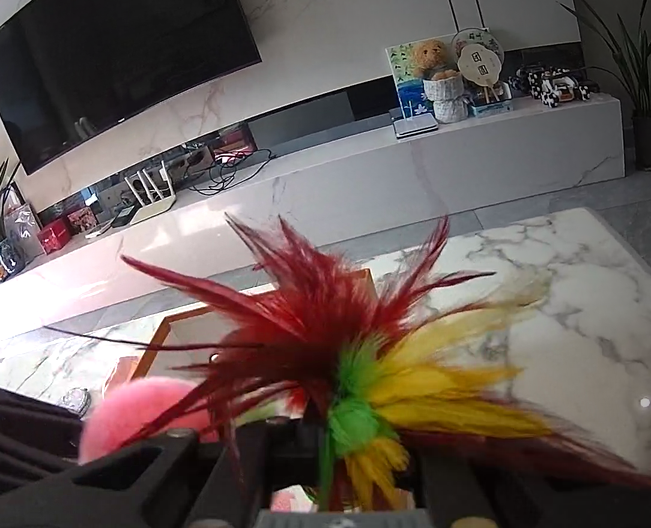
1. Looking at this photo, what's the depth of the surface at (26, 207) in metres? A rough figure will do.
1.9
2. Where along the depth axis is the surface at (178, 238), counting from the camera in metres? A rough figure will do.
1.7
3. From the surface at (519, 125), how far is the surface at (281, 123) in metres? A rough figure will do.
0.9
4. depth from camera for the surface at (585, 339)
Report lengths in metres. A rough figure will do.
0.4
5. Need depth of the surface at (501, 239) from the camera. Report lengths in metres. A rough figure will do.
0.6
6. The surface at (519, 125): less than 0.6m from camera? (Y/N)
N
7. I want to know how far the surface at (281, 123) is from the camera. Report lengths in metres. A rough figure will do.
1.7
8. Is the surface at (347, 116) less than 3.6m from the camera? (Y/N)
Y
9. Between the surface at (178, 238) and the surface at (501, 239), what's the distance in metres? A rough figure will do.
1.4
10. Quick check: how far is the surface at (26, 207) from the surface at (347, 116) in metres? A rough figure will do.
1.6
